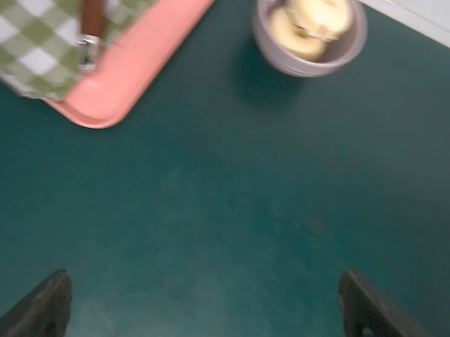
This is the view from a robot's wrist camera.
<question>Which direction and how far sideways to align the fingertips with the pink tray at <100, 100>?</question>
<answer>108 mm to the left</answer>
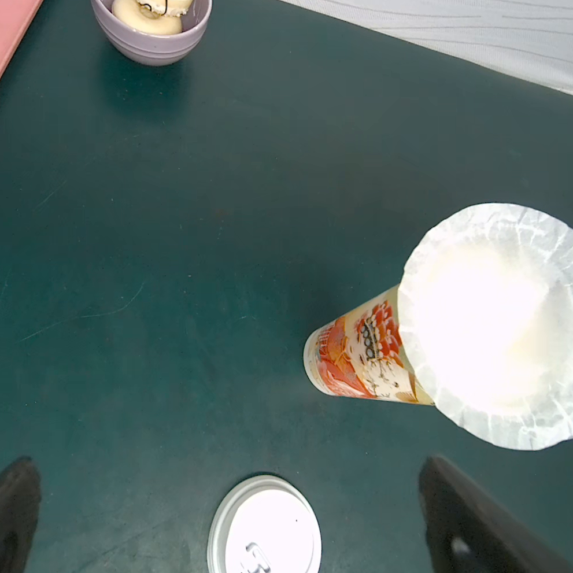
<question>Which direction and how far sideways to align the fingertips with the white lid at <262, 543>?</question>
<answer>25 mm to the right</answer>
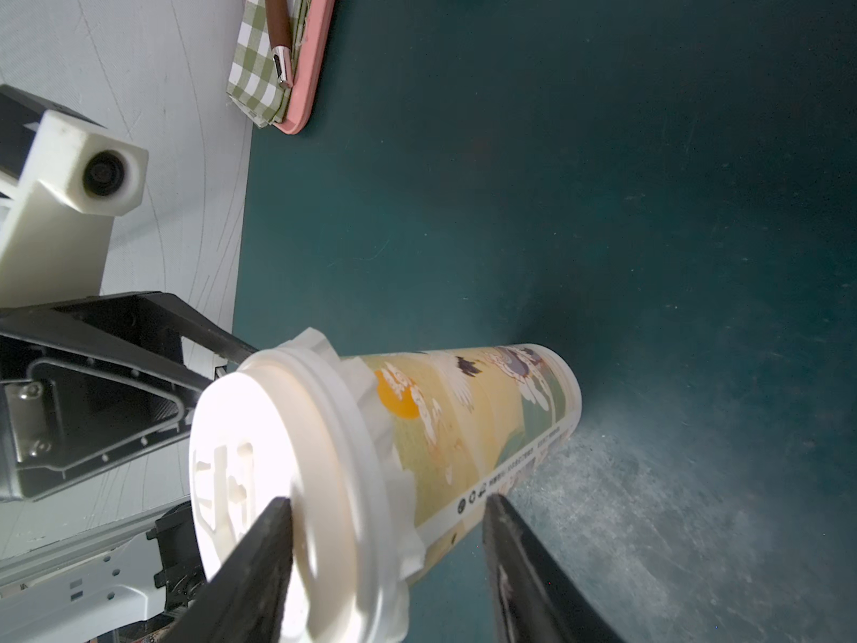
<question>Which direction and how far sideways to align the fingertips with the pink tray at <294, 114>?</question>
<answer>99 mm to the left</answer>
